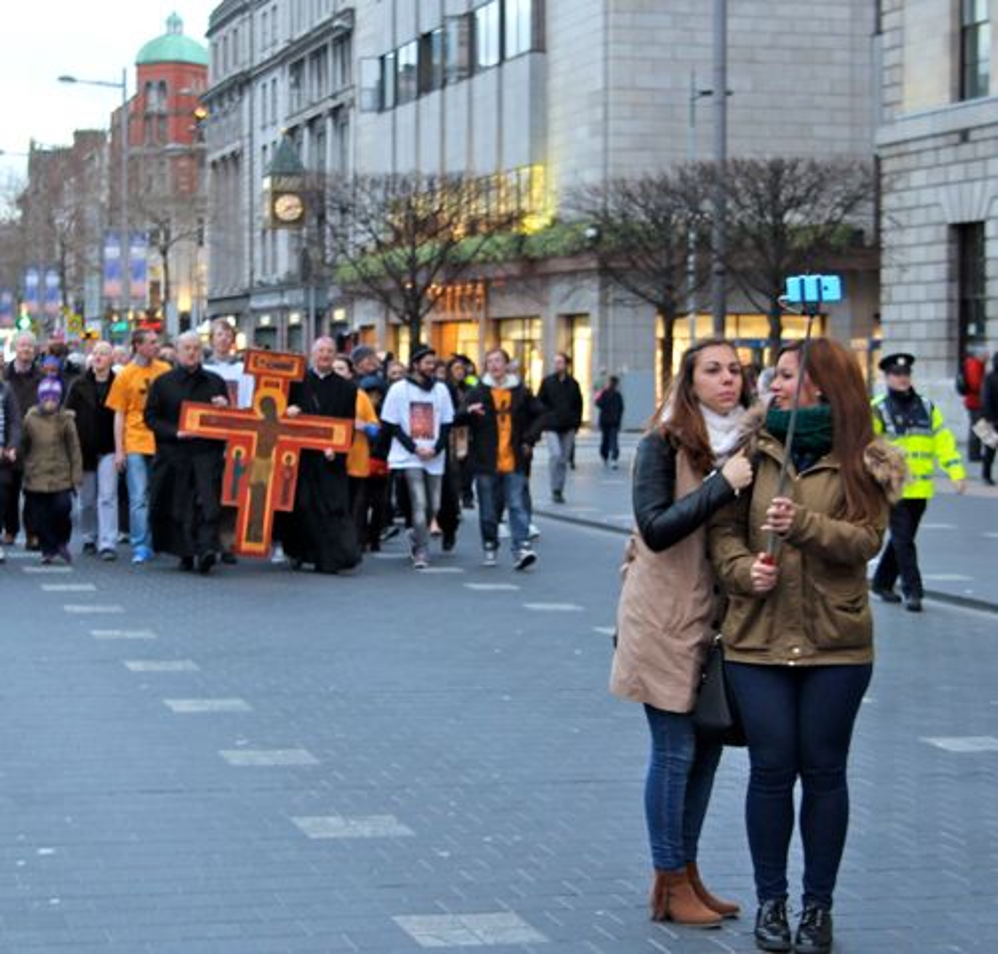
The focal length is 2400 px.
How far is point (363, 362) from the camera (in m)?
22.484
